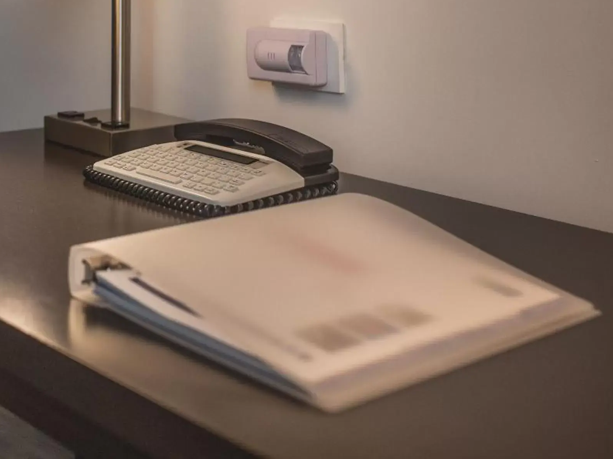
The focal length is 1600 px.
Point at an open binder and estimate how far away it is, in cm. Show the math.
Pixel: (325, 296)
Edges: (70, 277), (594, 314)
Span in pixels = sqrt((594 - 70)^2 + (314 - 277)^2) = 525 px
Actual span: about 42.7 cm
Distance from the camera = focal length * actual span / span in pixels = 1600 * 42.7 / 525 = 130.1 cm
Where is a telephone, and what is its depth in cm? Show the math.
Pixel: (223, 167)
Edges: (84, 174), (332, 163)
Span in pixels = sqrt((332 - 84)^2 + (174 - 163)^2) = 248 px
Actual span: about 25.7 cm
Distance from the camera = focal length * actual span / span in pixels = 1600 * 25.7 / 248 = 165.8 cm
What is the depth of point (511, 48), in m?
1.633
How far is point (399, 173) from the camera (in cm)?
175.4
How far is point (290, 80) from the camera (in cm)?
183.9
